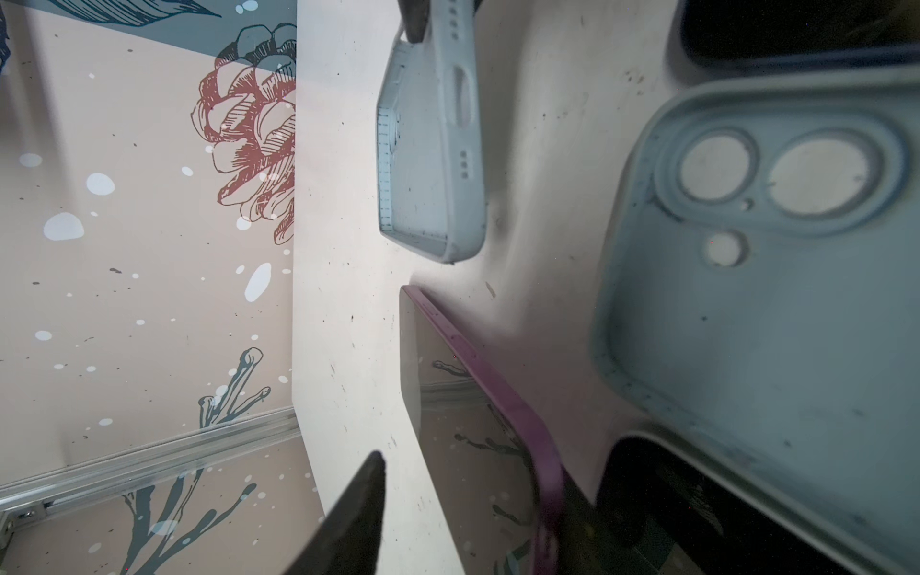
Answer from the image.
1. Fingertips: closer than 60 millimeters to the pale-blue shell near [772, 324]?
No.
